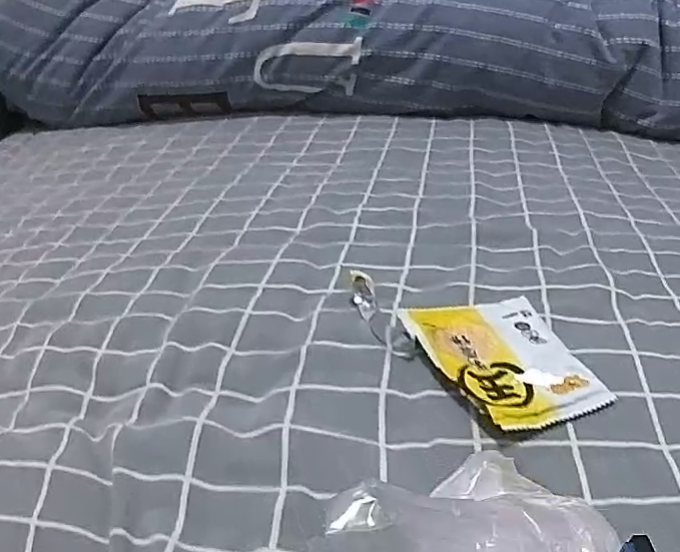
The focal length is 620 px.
> distance from camera to the blue duvet near [465, 37]? In inches, please. A rough figure will do.
about 29 in
> Range to the small torn strip near [370, 303]? In inches, please. A rough figure will do.
about 16 in
> I want to know how far the small torn strip near [370, 303] is from the grey checked bed near [114, 358]. In inches, please. A rough figure will do.
about 7 in
> Estimate the distance between the camera and the grey checked bed near [114, 358]. In inches, please. A rough figure will do.
about 15 in
> What's the z-distance of the yellow snack wrapper near [505, 368] from the camera? In inches, please. A rough figure will do.
about 13 in
> Does the gap between the lens and pixel [121, 179] exceed 50 in?
no
> Please report the distance between the lens and pixel [434, 437]. In inches, please. A rough figure will do.
about 12 in
